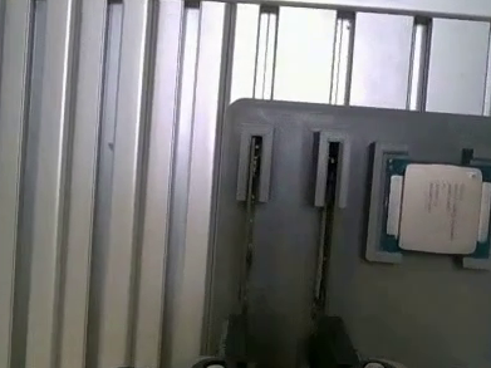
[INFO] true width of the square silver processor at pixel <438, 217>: 4.4 cm
